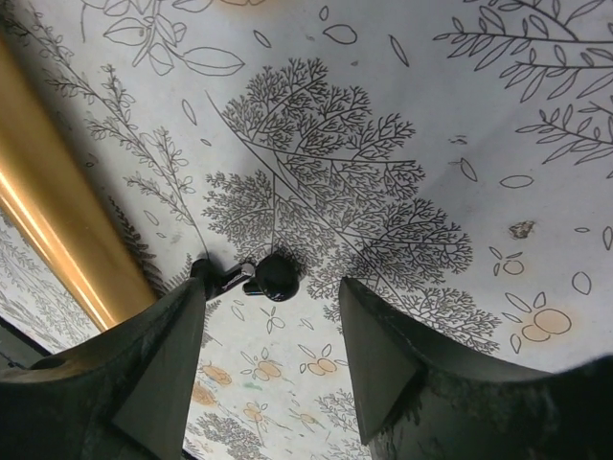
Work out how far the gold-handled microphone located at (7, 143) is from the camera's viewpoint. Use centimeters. 13.4 centimeters.
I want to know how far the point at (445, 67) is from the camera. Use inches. 4.0 inches.
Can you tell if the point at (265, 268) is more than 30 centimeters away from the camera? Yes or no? No.
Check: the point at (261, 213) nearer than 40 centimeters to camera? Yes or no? Yes.
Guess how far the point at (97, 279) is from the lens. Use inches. 6.7 inches.
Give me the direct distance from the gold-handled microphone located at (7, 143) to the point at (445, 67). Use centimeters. 14.0 centimeters.
